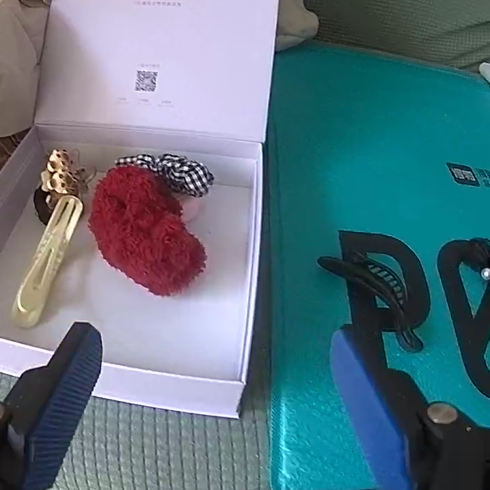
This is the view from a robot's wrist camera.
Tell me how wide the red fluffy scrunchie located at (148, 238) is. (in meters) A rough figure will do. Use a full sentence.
The width of the red fluffy scrunchie located at (148, 238) is 0.07 meters.
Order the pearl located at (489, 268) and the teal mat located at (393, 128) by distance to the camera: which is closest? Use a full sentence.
Of the two, the pearl located at (489, 268) and the teal mat located at (393, 128), the one nearest the camera is the pearl.
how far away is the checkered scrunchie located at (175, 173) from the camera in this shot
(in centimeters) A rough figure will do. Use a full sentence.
Measured from the camera, the checkered scrunchie located at (175, 173) is 34 centimeters away.
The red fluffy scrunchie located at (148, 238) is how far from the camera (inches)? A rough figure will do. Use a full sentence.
The red fluffy scrunchie located at (148, 238) appears at a camera distance of 12 inches.
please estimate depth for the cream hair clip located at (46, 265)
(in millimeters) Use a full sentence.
Along the camera's viewing axis, the cream hair clip located at (46, 265) is 310 millimeters out.
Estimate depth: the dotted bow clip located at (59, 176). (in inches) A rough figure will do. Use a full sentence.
The dotted bow clip located at (59, 176) lies at roughly 13 inches from the camera.
